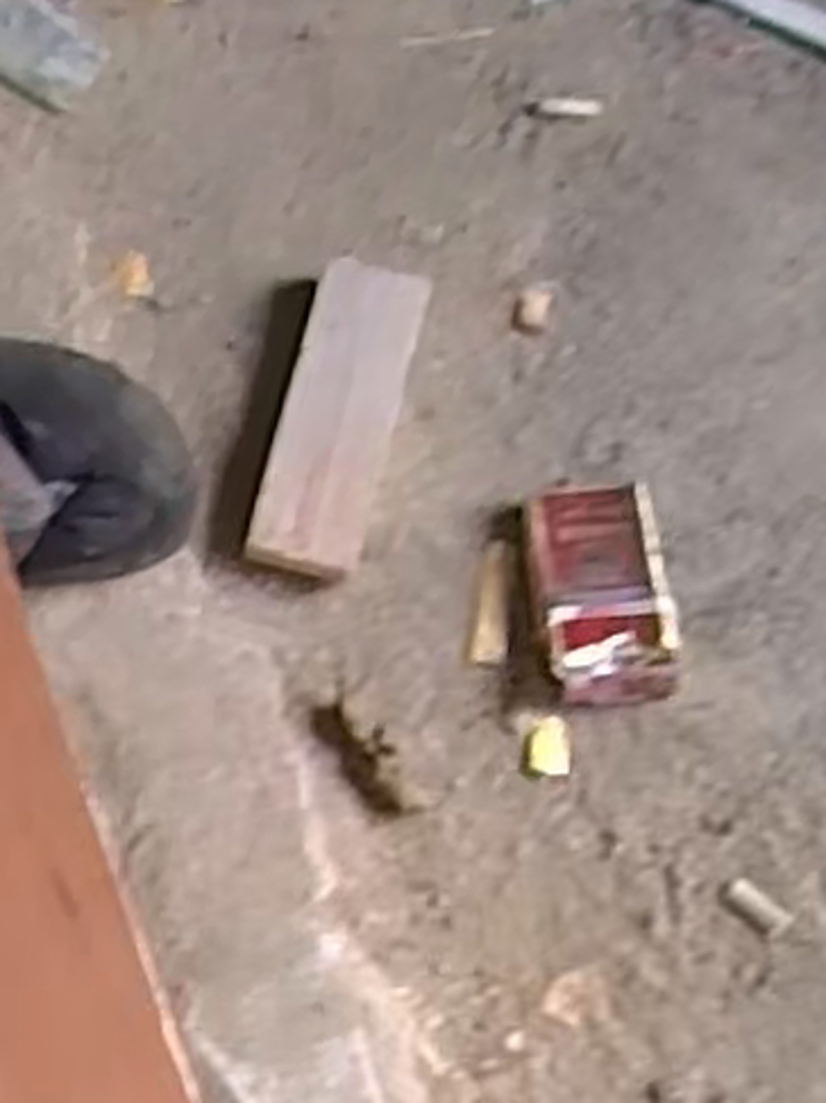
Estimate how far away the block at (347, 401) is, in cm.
75.4
